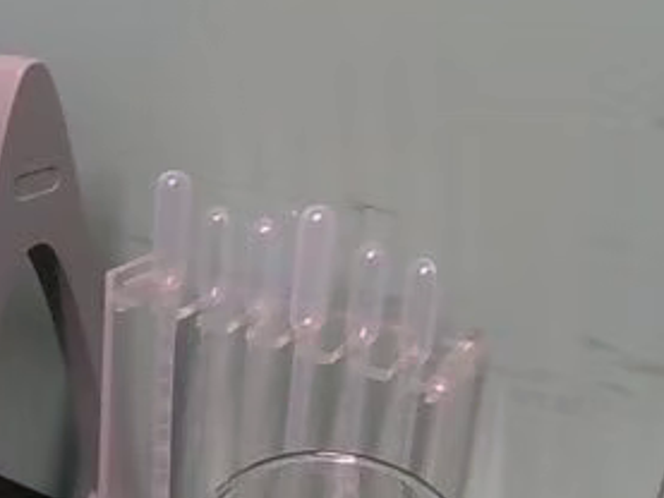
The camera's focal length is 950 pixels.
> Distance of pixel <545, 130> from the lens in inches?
14.7
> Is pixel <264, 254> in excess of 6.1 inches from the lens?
yep
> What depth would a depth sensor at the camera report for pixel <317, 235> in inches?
14.1
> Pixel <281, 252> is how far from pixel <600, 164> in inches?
5.0
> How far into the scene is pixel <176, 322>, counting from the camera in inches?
16.2
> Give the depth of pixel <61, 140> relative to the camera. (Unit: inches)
15.6
